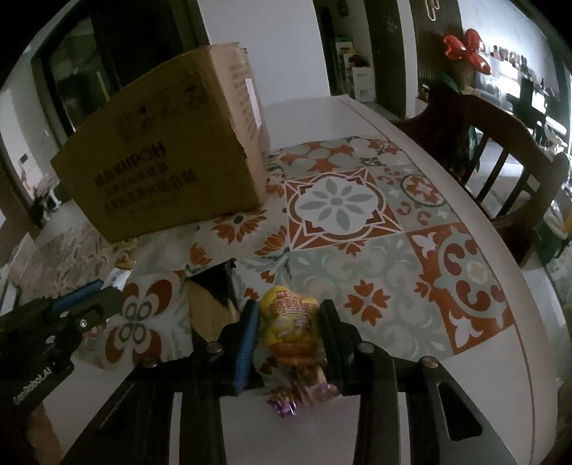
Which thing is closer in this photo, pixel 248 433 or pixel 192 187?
pixel 248 433

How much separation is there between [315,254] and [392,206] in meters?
0.082

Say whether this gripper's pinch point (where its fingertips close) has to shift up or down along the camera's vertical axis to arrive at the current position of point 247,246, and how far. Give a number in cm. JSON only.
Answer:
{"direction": "up", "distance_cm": 3.7}

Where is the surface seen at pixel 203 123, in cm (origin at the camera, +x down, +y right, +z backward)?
(-8.6, -6.1, -13.0)

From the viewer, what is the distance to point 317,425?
0.085m

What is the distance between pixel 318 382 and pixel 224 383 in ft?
0.165

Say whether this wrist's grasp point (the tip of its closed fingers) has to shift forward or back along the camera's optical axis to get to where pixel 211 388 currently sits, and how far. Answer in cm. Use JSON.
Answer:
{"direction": "back", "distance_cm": 7.2}

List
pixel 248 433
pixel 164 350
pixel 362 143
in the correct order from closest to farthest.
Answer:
pixel 248 433 < pixel 164 350 < pixel 362 143

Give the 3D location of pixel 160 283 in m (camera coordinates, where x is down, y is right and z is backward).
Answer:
(0.032, -0.113, -0.167)

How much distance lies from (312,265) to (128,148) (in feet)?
0.584

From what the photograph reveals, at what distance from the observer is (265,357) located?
0.377 feet

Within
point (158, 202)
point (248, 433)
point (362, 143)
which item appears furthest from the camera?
point (362, 143)

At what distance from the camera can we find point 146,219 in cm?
19.9

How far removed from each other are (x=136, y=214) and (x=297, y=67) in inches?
48.03

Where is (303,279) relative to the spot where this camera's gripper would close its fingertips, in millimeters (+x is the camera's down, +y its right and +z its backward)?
(-15, 8, -16)

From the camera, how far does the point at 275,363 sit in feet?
0.367

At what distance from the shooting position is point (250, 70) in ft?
0.596

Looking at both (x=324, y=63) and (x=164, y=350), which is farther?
(x=324, y=63)

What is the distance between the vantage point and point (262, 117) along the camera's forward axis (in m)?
0.254

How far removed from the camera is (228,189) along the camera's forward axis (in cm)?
17.9

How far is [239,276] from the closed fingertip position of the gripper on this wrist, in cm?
4.9

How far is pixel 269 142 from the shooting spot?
285 millimetres

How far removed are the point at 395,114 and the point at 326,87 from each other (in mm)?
1805

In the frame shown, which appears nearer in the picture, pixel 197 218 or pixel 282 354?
pixel 282 354

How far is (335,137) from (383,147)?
7.3cm

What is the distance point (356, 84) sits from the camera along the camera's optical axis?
2.462 metres

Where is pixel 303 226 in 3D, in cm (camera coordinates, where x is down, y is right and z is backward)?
(-1.6, 1.1, -17.7)
